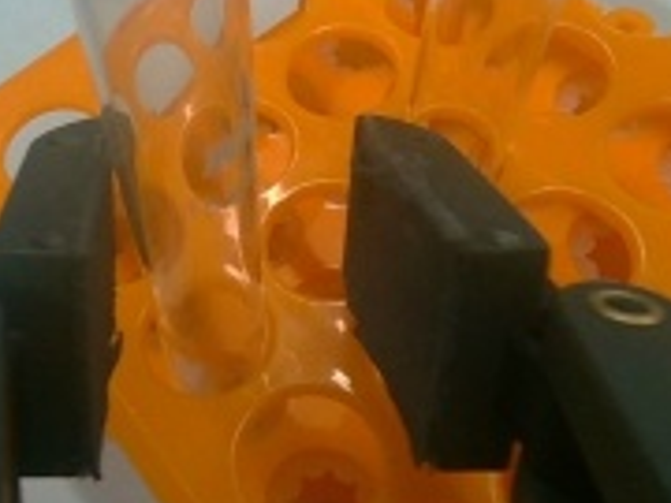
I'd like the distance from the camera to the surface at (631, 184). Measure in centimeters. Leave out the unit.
12.7

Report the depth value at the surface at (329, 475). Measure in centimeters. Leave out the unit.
10.9

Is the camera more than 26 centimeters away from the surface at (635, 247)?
no

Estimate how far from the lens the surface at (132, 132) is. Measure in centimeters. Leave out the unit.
7.1

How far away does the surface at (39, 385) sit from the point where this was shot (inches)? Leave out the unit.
2.9

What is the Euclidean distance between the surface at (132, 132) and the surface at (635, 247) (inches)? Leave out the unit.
3.0

